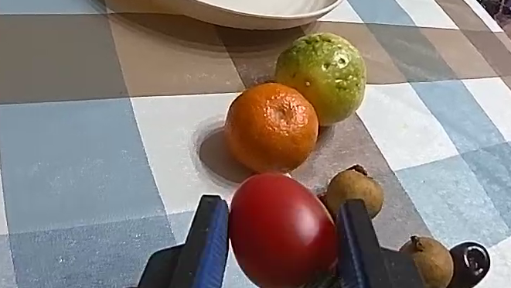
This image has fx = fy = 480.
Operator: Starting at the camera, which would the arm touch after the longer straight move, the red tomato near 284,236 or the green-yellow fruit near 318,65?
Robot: The green-yellow fruit.
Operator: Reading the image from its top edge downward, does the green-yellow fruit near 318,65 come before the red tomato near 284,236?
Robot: Yes.
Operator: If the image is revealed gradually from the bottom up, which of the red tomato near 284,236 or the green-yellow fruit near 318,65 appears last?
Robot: The green-yellow fruit.
